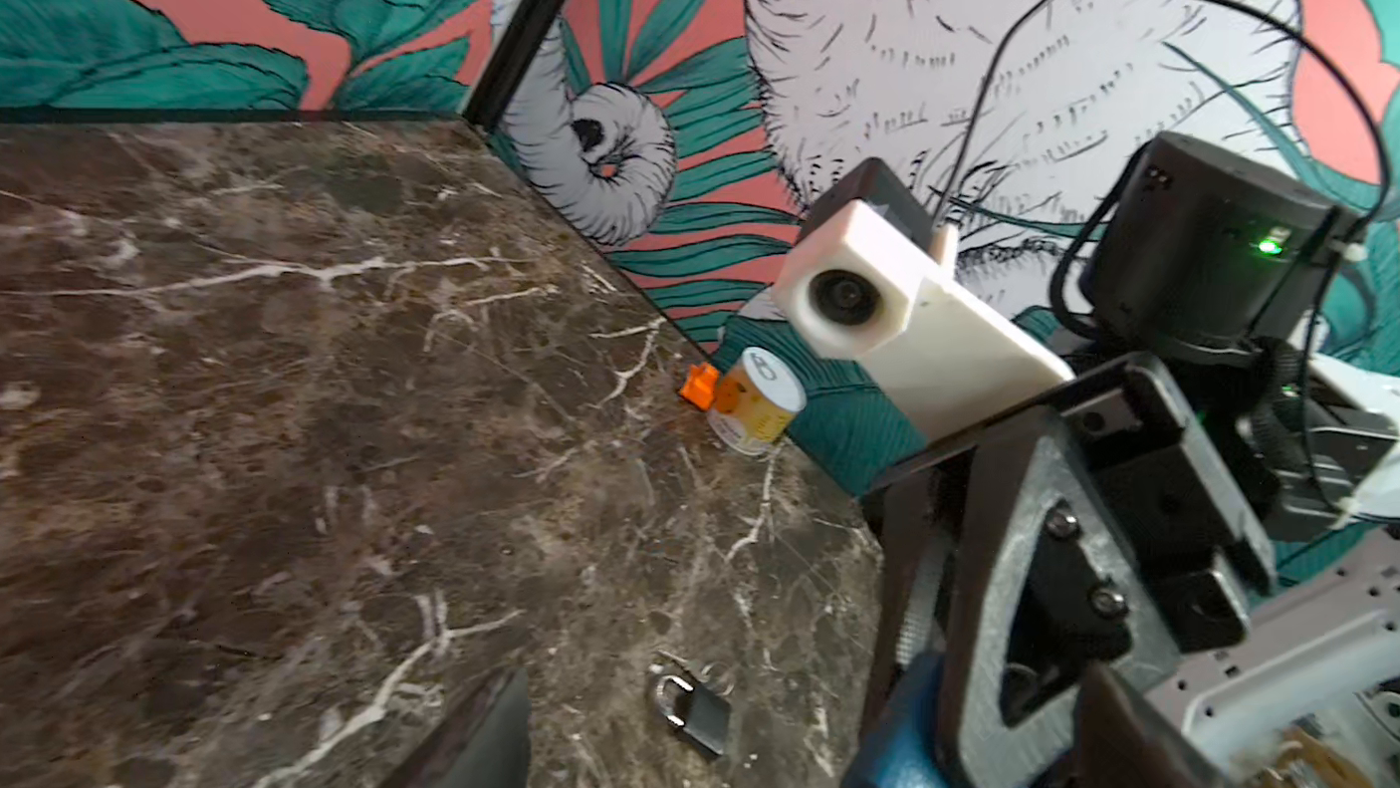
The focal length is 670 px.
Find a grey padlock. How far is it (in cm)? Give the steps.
Position in the image: (691, 707)
Edges: (657, 679), (727, 736)
Apparent size = √((727 − 657)² + (736 − 679)²) = 90 px
Actual size ≈ 5.2 cm
Depth = focal length × actual size / apparent size = 670 × 5.2 / 90 = 38.7 cm
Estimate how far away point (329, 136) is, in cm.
55.8
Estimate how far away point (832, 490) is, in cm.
69.7
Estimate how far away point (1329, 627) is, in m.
0.390
